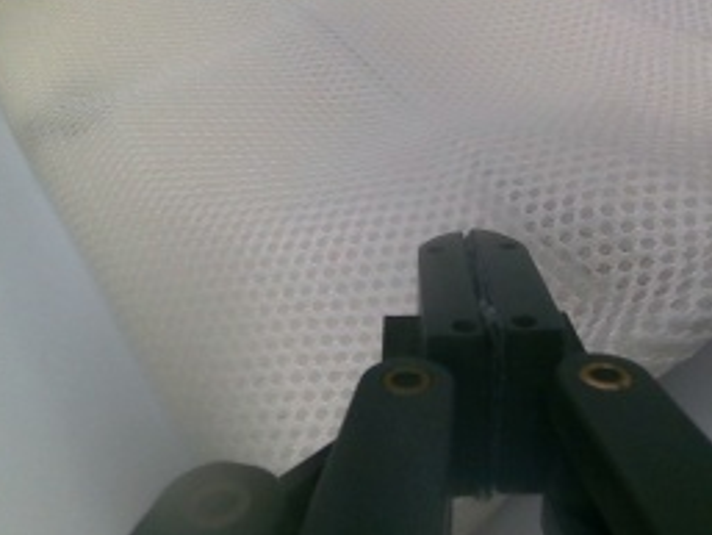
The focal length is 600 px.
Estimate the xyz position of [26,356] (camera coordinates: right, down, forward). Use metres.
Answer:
(-0.101, 0.027, 0.197)

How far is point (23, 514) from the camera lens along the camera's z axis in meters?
0.167

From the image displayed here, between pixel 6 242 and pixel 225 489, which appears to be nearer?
pixel 225 489

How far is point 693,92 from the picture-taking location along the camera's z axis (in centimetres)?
17.2

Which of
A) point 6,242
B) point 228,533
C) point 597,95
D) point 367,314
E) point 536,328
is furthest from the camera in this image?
point 6,242

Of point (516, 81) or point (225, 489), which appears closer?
point (225, 489)

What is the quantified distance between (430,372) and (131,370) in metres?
0.133

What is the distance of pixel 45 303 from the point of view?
208 millimetres

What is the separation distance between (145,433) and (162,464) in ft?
0.036

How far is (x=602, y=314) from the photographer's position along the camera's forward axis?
4.53 inches

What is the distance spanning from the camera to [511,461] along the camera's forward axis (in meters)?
0.080

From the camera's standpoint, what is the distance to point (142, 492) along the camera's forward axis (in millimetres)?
160

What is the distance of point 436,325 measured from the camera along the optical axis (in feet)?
0.267

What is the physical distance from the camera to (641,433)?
60mm

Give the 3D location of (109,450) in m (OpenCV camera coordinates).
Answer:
(-0.065, 0.049, 0.170)

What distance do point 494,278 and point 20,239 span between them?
0.198 m

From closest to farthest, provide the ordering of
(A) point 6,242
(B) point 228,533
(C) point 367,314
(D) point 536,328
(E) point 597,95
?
1. (B) point 228,533
2. (D) point 536,328
3. (C) point 367,314
4. (E) point 597,95
5. (A) point 6,242

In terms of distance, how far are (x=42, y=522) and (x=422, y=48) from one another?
186 millimetres

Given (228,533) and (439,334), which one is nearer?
(228,533)

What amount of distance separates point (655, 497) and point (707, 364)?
0.335 feet

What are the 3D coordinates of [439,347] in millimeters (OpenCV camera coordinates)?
(11, 11, 79)

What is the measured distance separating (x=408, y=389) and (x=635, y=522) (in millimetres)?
29

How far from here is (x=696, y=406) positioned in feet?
0.433
